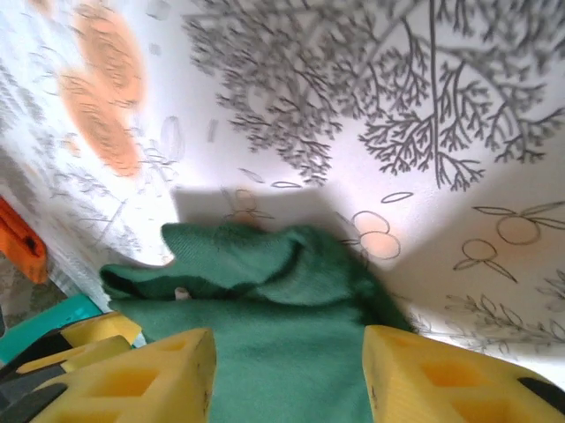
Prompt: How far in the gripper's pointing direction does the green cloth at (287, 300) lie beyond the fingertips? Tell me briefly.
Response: About 22 millimeters along the axis.

